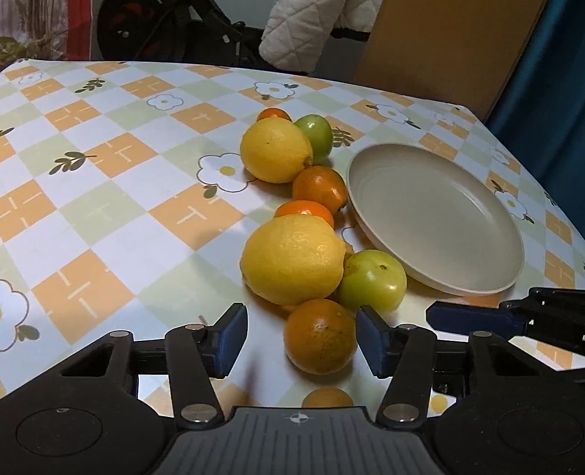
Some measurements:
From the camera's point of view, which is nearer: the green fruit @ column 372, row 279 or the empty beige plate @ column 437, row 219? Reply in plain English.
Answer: Comparing the green fruit @ column 372, row 279 with the empty beige plate @ column 437, row 219, the nearer to the camera is the green fruit.
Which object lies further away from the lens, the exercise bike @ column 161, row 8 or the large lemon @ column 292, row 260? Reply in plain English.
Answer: Checking the exercise bike @ column 161, row 8 against the large lemon @ column 292, row 260, the farther from the camera turns out to be the exercise bike.
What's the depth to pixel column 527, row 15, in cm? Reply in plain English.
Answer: Looking through the camera, pixel column 527, row 15 is about 46.2 cm away.
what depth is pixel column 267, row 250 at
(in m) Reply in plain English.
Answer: Measured from the camera, pixel column 267, row 250 is 0.197 m away.
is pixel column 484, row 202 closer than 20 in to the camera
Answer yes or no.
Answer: Yes
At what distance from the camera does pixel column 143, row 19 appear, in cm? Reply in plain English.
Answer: Along the camera's viewing axis, pixel column 143, row 19 is 97.6 cm out.
